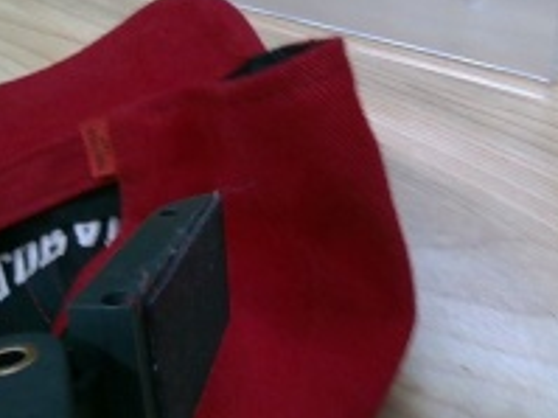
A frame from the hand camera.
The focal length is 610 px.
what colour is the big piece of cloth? it's a deep red.
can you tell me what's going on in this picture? a fabric item with a dark inside is lying on a flat surface, with part of a gripper reaching over it from the lower left. there's some white lettering on the dark part at the left edge. the shot is a bit blurry.
Say the depth of the small orange tag seen at [99, 144]. [cm] Return JSON. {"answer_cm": 21.5}
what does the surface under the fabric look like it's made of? light wood, or something wood-look
Point [147, 242] or point [382, 354], farther from camera? Return JSON. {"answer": "point [382, 354]"}
